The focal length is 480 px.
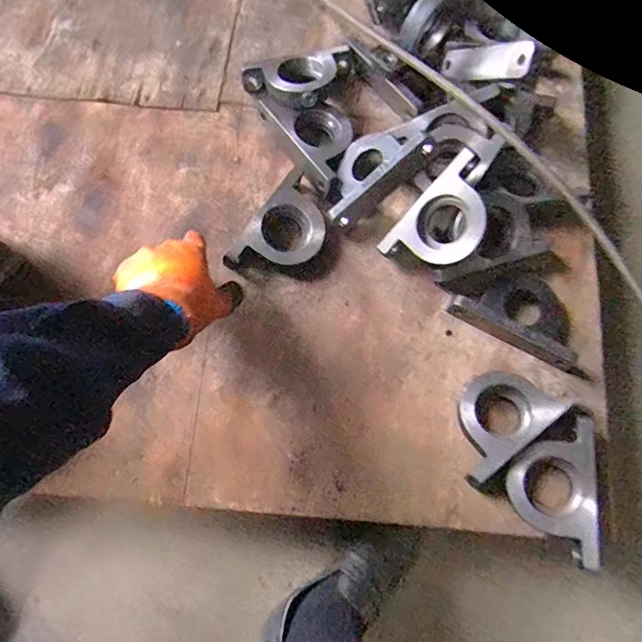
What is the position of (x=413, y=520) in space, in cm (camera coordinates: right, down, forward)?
(10.2, 22.0, 52.9)

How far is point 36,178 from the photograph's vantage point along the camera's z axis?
2.084ft

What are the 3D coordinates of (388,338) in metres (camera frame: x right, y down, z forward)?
(0.083, 0.022, 0.585)

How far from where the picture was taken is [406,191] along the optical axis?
627 mm

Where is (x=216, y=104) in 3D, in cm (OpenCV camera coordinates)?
(-14.5, -30.1, 66.7)

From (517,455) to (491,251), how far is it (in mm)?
240

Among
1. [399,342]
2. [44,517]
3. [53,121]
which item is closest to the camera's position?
[44,517]

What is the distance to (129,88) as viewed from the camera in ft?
2.201

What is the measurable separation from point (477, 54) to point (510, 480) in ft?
1.728

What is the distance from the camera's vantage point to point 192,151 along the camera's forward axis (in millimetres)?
646

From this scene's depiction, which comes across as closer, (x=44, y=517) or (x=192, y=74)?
(x=44, y=517)

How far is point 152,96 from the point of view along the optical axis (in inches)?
26.46

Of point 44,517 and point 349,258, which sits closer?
point 44,517

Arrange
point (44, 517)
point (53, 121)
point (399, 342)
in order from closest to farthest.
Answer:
point (44, 517)
point (399, 342)
point (53, 121)

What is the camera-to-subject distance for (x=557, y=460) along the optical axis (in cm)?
52.2

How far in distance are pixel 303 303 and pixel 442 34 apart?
420 mm

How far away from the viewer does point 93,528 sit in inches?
19.57

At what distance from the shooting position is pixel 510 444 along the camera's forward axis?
513 millimetres

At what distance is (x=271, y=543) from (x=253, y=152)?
0.501 metres

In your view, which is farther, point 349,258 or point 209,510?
point 349,258

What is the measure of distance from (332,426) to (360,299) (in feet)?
0.524

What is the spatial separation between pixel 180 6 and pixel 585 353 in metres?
0.744

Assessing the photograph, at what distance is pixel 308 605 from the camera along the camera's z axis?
544 millimetres
